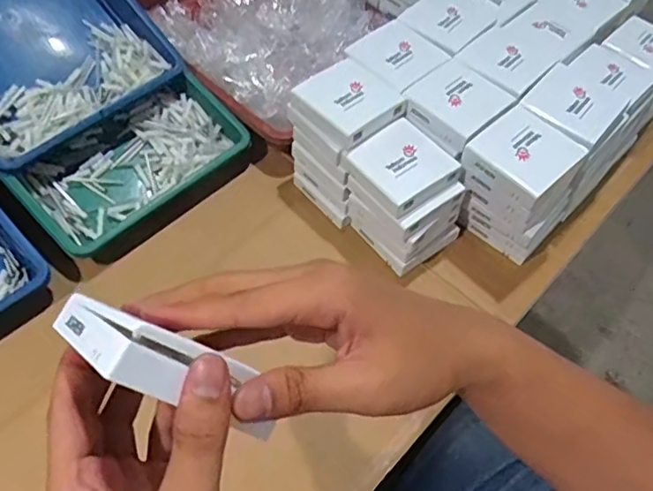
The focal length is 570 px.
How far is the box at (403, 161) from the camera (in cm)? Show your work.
Endpoints: (372, 136), (432, 196)
True span: about 8.3 cm
Span in the image = sqrt((432 - 372)^2 + (196 - 136)^2) = 85 px
Depth = focal length * true span / span in the image = 570 * 8.3 / 85 = 55.7 cm
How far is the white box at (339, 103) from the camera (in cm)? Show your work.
Endpoints: (294, 125), (373, 74)
True span: about 9.5 cm
Span in the image = sqrt((373 - 294)^2 + (125 - 74)^2) = 94 px
Depth = focal length * true span / span in the image = 570 * 9.5 / 94 = 57.6 cm
